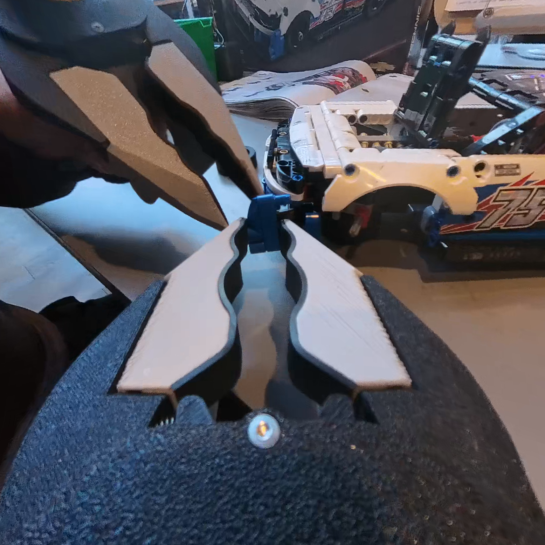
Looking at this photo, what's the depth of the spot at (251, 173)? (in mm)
146 mm
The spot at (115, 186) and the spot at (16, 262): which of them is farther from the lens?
The spot at (16, 262)
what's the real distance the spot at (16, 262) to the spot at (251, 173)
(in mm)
1665 mm
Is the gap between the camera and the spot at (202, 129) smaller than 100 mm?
No
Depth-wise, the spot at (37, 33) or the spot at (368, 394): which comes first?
The spot at (368, 394)
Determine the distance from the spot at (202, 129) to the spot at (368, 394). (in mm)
143 mm
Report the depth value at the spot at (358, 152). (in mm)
143 mm
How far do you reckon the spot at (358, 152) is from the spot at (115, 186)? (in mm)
255 mm
